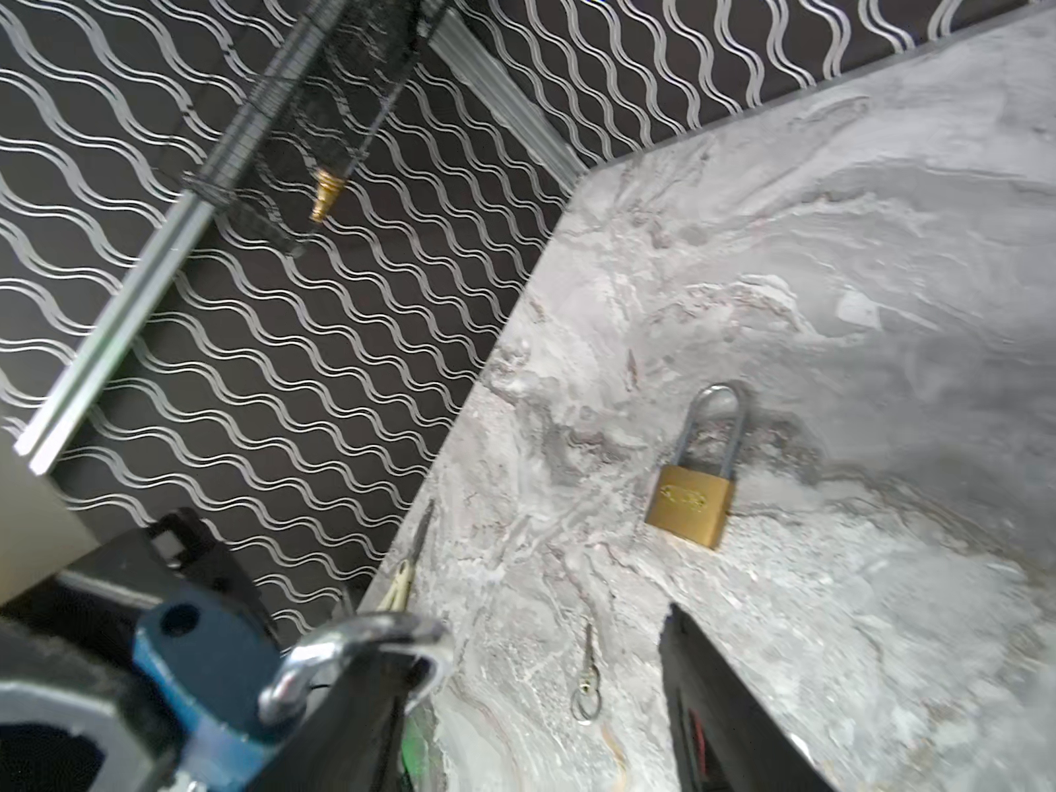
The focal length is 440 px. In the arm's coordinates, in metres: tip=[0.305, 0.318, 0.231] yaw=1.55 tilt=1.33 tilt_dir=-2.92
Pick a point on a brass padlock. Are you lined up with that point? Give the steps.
Brass padlock: at (689, 504)
Going straight down, the gripper lands at: (858, 745)
Offset right in the image ≈ -0.043 m
Offset up in the image ≈ 0.129 m
Image right, in the arm's axes = (cos(yaw), sin(yaw)) = (cos(1.55), sin(1.55)) = (0.021, 1.000)
Image up, in the arm's axes = (-sin(yaw), cos(yaw)) = (-1.000, 0.021)
Move = offset right * image right + offset up * image up = -0.043 * (0.021, 1.000) + 0.129 * (-1.000, 0.021) = (-0.130, -0.040) m
Goal = tip + move = (0.305, 0.318) + (-0.130, -0.040) = (0.175, 0.278) m
Distance to move = sqrt((-0.130)^2 + (-0.040)^2) = 0.136 m
Lined up (within 0.02 m)? 0.136 >= 0.02, so no
